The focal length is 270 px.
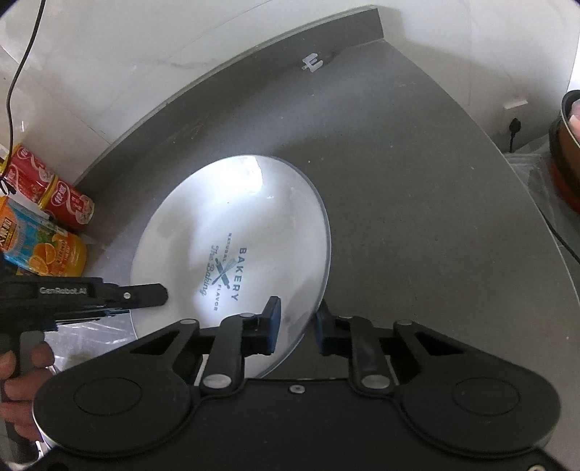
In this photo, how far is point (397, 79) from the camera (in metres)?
0.222

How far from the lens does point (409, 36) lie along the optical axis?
0.271m

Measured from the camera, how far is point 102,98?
0.253 meters

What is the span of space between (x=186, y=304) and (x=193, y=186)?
100 millimetres

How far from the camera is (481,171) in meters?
0.156

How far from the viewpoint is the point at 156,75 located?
259 mm

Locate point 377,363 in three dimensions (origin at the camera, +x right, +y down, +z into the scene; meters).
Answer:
(0.021, 0.033, 0.064)

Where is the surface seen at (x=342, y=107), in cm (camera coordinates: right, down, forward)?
(4.3, -12.7, 23.0)

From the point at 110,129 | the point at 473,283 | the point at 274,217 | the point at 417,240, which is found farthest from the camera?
the point at 110,129

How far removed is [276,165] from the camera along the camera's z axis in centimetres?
16.9

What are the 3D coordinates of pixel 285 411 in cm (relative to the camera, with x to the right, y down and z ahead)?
(-0.2, 3.6, 4.8)

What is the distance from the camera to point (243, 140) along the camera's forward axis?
262 mm

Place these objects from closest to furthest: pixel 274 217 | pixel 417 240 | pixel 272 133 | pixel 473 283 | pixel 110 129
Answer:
pixel 473 283 → pixel 417 240 → pixel 274 217 → pixel 272 133 → pixel 110 129

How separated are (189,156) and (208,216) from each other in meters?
0.118

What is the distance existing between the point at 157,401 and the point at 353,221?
0.161 m

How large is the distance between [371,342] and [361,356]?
0.010m

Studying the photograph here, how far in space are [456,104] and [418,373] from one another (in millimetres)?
230

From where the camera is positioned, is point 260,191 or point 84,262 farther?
point 84,262

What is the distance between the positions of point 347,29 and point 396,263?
284 millimetres

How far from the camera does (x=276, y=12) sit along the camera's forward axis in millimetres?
227

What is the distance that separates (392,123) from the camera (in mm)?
202

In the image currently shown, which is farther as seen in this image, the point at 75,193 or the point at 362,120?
the point at 75,193

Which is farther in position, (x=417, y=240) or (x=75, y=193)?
(x=75, y=193)
